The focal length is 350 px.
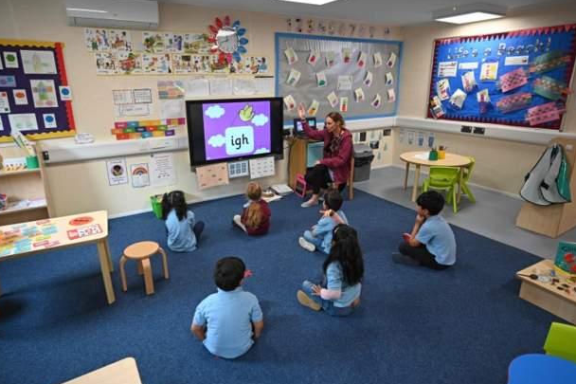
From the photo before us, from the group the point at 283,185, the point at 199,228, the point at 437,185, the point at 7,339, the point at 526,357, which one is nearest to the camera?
the point at 526,357

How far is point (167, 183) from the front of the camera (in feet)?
14.0

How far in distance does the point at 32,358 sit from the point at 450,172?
13.7 feet

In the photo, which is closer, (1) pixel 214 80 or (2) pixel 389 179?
(1) pixel 214 80

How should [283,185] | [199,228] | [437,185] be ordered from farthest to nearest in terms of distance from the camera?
[283,185]
[437,185]
[199,228]

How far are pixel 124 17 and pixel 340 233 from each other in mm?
2936

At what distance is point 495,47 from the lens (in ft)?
15.1

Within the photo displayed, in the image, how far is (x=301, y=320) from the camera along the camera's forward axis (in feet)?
7.74

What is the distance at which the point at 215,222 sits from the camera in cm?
395

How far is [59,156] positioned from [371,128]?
443 cm

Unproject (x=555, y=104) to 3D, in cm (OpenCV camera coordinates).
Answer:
(316, -103, 419)

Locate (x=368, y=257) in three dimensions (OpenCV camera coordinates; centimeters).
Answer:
(73, 59, 321)

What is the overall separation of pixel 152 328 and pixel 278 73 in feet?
11.6

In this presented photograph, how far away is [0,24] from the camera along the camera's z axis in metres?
3.09

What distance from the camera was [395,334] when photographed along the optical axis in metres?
2.26

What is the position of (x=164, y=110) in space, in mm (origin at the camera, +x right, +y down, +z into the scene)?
(-1410, -929, 4022)

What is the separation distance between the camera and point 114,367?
126 centimetres

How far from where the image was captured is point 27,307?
248 cm

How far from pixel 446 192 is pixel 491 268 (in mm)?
1874

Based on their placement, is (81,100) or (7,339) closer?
(7,339)

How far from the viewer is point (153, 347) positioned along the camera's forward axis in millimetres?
2128

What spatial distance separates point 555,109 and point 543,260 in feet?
7.11

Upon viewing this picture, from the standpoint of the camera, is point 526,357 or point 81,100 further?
point 81,100
